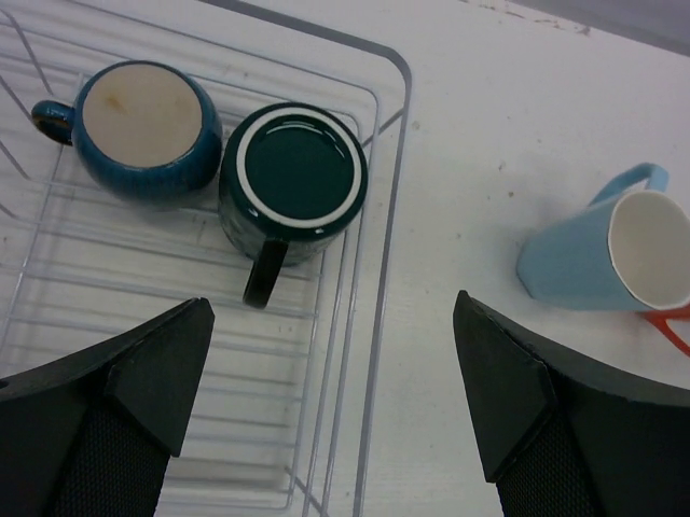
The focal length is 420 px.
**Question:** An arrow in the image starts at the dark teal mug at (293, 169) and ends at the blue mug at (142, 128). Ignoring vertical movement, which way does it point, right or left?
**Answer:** left

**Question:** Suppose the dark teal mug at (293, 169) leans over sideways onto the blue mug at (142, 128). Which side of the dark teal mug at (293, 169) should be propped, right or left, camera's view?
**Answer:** left

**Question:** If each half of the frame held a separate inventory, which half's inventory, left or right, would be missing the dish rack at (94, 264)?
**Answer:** right

